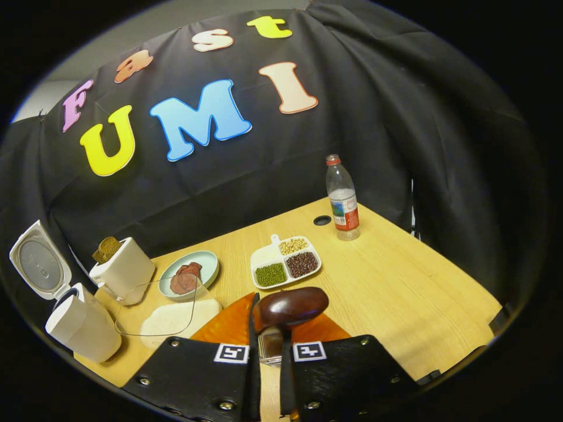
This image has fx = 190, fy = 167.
What depth does the camera see the white chopstick holder at (125, 269) at?
387 millimeters

What depth does the camera see the white divided tray at (267, 255) at?
457 millimeters

What depth does the camera see the point at (304, 197) at?
760 millimeters

What depth does the camera see the pale green plate at (204, 263) at?
515 millimeters

What depth does the camera see the point at (203, 254) at?
544 millimeters

